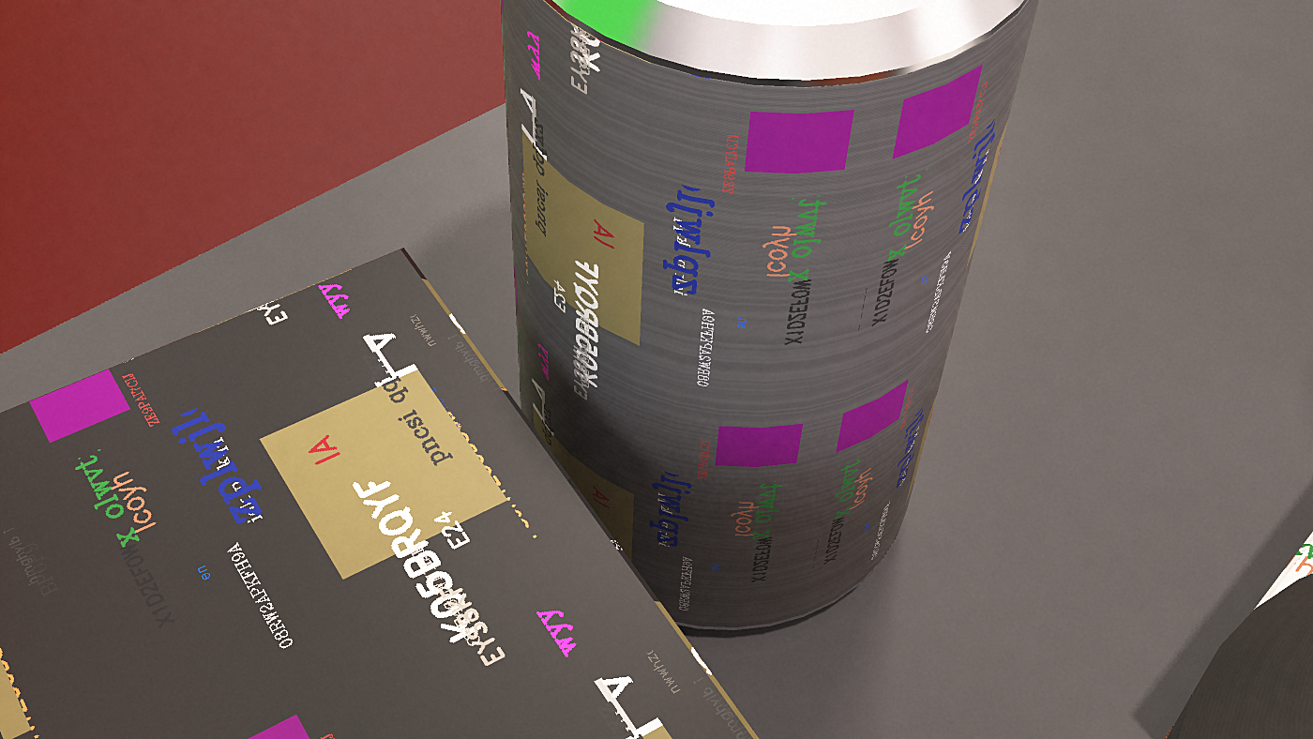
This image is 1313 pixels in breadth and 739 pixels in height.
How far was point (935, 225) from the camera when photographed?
20.6cm

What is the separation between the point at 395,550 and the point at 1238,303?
0.20m

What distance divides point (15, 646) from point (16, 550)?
0.01 meters

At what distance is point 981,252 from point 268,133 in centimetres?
101.0

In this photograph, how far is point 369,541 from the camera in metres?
0.19

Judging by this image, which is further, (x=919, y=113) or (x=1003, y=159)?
(x=1003, y=159)

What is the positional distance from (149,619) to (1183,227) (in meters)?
0.23

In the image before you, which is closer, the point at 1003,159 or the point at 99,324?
the point at 99,324

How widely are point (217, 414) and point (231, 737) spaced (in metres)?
0.04

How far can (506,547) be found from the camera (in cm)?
18.9

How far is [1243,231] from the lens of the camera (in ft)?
1.09

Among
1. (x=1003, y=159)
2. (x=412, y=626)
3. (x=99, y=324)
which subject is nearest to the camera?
(x=412, y=626)

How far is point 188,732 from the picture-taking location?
17.3 centimetres

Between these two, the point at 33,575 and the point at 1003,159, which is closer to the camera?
the point at 33,575

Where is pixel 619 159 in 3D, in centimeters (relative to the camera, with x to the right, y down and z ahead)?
(-0.4, -2.4, 19.4)

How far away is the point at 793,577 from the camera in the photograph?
0.844ft

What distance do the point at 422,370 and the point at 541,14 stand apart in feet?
0.15

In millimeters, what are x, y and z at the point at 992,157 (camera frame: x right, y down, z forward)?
(42, -27, 211)

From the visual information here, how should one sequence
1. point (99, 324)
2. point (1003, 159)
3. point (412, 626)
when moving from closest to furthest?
point (412, 626) → point (99, 324) → point (1003, 159)

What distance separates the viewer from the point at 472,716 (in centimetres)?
17.6

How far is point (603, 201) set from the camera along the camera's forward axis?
0.660ft

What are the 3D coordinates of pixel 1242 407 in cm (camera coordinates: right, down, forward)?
(10.6, 0.7, 30.4)

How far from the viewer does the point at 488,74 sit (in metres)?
1.31
